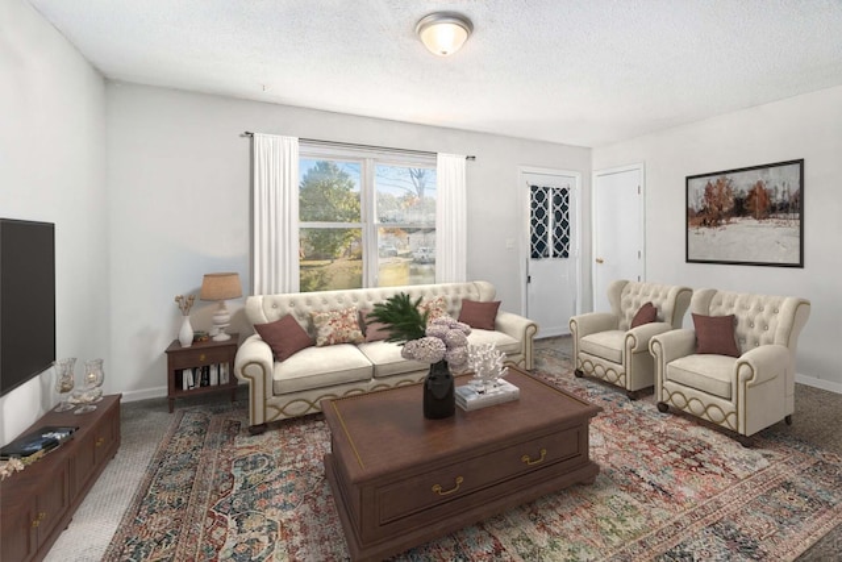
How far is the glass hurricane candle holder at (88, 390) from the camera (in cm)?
238.5
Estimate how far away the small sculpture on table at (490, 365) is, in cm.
234.2
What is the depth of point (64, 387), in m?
2.31
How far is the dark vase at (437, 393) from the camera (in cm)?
210.9
